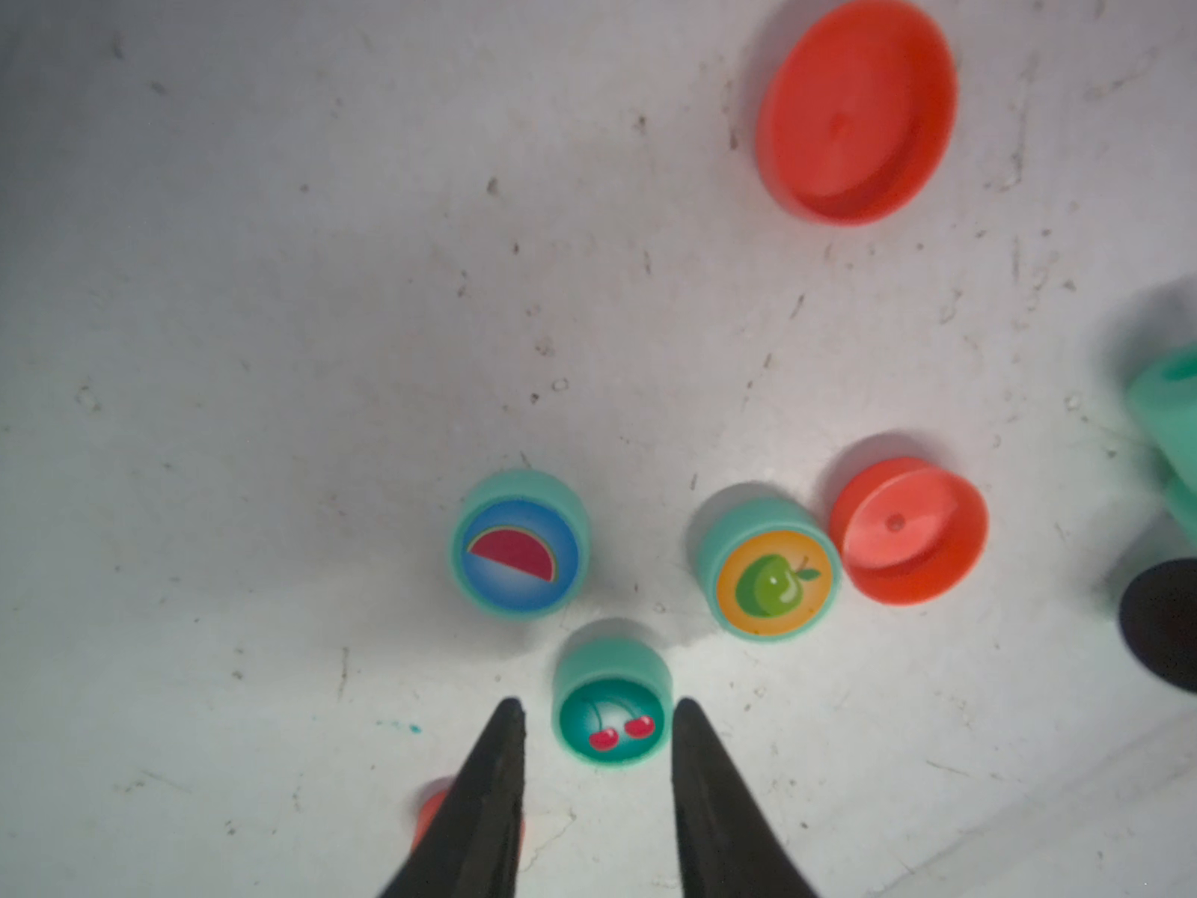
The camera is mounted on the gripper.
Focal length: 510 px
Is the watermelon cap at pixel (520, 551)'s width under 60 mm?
Yes
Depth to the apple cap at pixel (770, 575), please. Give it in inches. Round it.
The camera is 4 in from the apple cap at pixel (770, 575).
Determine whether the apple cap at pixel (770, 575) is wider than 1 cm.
Yes
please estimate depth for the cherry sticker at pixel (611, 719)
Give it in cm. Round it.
About 11 cm from the camera.
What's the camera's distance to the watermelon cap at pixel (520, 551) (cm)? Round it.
Somewhere near 9 cm.
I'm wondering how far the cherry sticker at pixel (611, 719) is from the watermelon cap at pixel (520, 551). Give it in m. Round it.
Best guess: 0.04 m.
